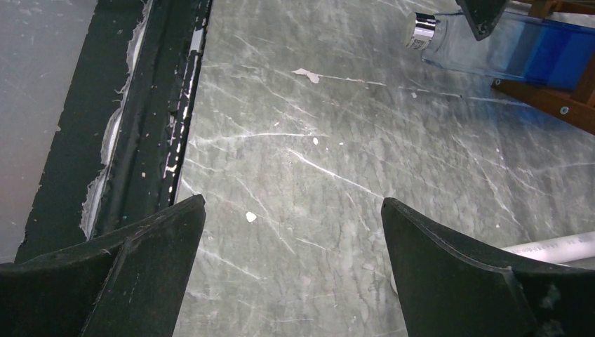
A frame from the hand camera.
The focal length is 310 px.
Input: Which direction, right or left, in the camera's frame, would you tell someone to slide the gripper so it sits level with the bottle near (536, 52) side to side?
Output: right
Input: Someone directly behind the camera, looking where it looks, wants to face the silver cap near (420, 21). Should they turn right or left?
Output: right
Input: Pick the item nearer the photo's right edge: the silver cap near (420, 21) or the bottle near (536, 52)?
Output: the bottle
